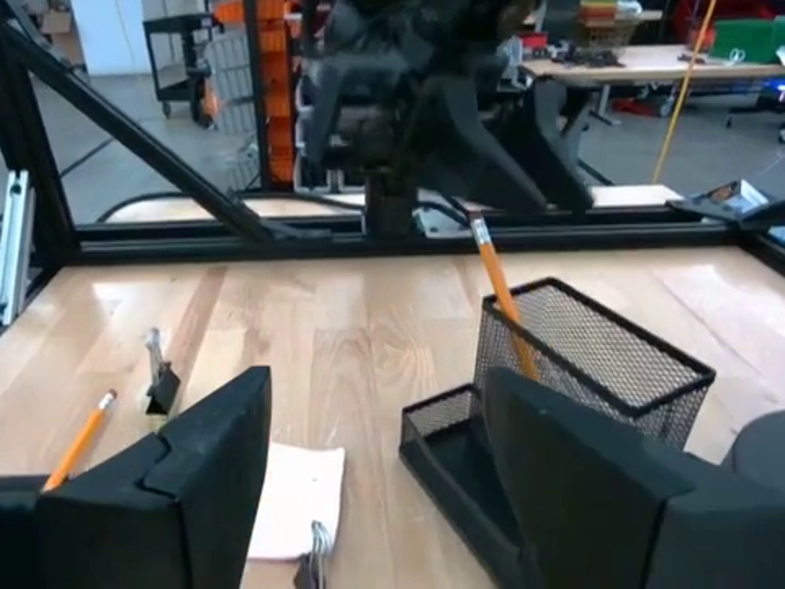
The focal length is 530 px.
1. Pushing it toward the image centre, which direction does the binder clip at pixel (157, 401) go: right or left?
Right.
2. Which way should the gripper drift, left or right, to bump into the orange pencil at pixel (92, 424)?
Left.
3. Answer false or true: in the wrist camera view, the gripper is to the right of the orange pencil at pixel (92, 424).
True.
